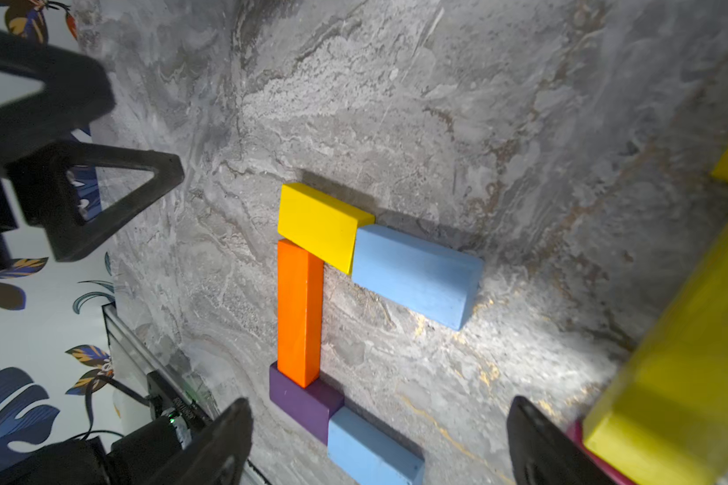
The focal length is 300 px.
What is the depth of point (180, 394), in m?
0.372
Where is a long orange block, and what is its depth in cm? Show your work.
Location: (300, 265)
Opposite edges: (300, 247), (300, 386)
Span in pixels = 386 − 247 = 139 px
Real span ≈ 9.0 cm
Distance = focal length × real span / span in pixels = 300 × 9.0 / 139 = 19.4 cm
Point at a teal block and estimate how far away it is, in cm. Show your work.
Location: (385, 468)
Opposite edges: (358, 483), (390, 437)
Span in pixels = √((390 − 358)² + (483 − 437)²) = 56 px
Real span ≈ 3.3 cm
Distance = focal length × real span / span in pixels = 300 × 3.3 / 56 = 17.7 cm
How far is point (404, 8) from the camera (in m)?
0.135
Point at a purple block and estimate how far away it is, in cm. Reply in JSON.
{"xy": [312, 403], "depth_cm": 19.7}
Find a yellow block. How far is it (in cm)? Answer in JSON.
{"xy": [320, 223], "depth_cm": 16.4}
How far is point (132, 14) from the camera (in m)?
0.289
